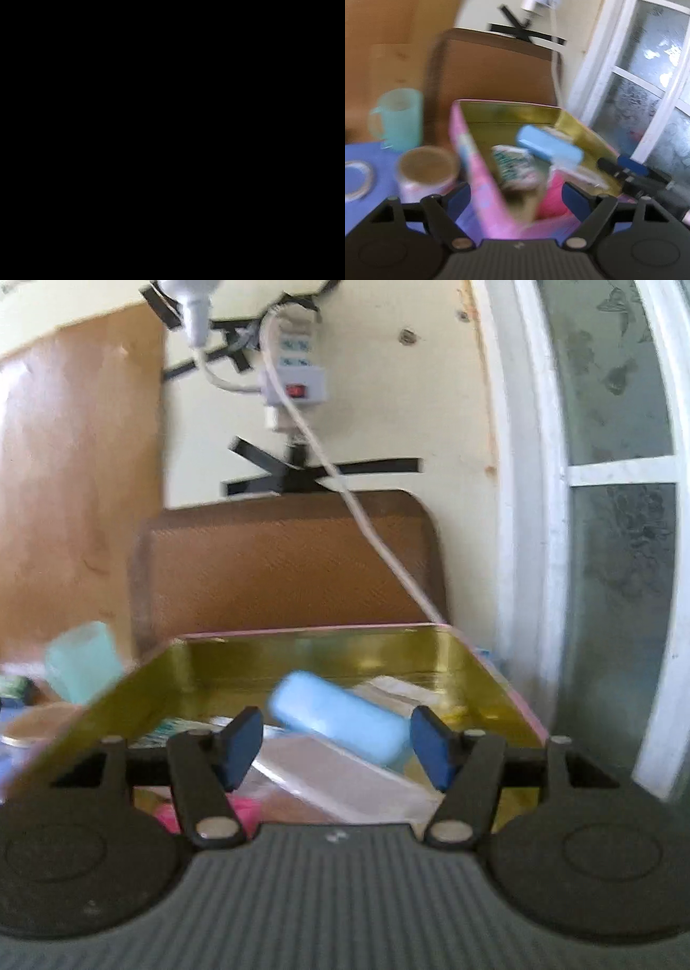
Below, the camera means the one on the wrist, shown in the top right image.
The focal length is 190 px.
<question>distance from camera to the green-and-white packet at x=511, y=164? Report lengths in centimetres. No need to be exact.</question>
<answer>31</answer>
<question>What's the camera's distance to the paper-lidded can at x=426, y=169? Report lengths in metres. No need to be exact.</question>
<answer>0.24</answer>
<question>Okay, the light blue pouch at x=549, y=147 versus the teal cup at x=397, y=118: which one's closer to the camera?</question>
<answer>teal cup</answer>
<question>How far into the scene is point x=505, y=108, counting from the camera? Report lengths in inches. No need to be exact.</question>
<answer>18</answer>
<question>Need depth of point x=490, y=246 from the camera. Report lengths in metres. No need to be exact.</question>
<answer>0.06</answer>
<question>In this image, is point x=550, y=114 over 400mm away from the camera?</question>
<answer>yep</answer>
